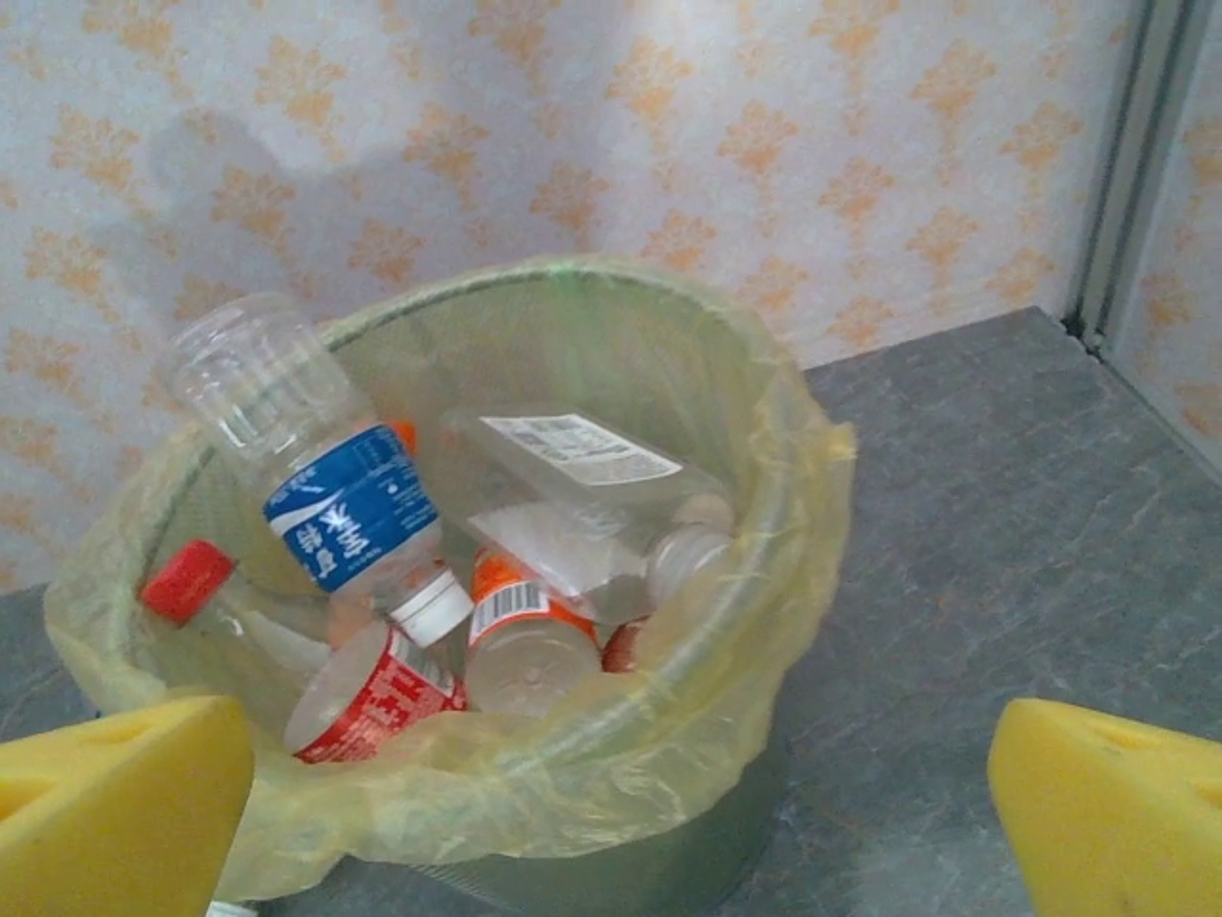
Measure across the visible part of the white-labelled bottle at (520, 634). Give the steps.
True size ≈ 5.2 cm
Endpoints: (471, 631), (594, 640)
Apparent size = sqrt((594 - 471)^2 + (640 - 631)^2) = 123 px
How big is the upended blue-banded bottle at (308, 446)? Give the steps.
True size ≈ 15.8 cm
Endpoints: (211, 314), (446, 632)
Apparent size = sqrt((446 - 211)^2 + (632 - 314)^2) = 395 px
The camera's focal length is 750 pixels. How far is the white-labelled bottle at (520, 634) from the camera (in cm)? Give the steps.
Distance = focal length * true size / apparent size = 750 * 5.2 / 123 = 31.7 cm
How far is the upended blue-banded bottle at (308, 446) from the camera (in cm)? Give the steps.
Distance = focal length * true size / apparent size = 750 * 15.8 / 395 = 30.0 cm
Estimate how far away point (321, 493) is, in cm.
29.0
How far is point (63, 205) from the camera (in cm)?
50.1
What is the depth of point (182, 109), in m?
0.472
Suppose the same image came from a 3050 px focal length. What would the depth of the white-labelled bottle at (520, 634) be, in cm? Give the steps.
Distance = focal length * true size / apparent size = 3050 * 5.2 / 123 = 128.9 cm
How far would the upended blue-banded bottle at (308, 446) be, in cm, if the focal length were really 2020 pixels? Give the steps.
Distance = focal length * true size / apparent size = 2020 * 15.8 / 395 = 80.8 cm
